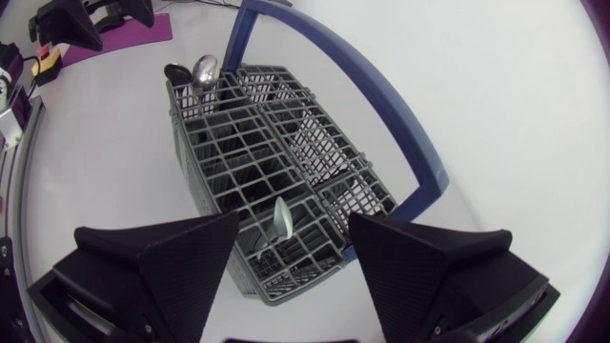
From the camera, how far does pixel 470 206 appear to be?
0.461m

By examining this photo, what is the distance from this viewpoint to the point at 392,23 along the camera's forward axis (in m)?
0.523

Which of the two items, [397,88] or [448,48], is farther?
[397,88]

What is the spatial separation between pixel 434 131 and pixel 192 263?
2.117ft

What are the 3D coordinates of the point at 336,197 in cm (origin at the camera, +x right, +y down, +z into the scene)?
(3.3, 3.0, 17.1)

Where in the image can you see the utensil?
(281, 221)

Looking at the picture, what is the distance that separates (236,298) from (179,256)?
18.5 cm

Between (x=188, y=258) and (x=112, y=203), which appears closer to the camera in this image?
(x=188, y=258)

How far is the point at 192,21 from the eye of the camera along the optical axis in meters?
0.517

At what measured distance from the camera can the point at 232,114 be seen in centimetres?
18.3

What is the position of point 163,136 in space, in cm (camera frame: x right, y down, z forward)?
(-19.5, -3.5, 27.4)

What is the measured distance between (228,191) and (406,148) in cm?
11.0

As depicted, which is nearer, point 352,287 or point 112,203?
point 112,203

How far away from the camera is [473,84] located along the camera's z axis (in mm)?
391

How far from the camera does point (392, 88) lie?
0.322ft

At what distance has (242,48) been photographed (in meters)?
0.193

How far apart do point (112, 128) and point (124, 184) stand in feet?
0.355

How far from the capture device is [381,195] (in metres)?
0.186
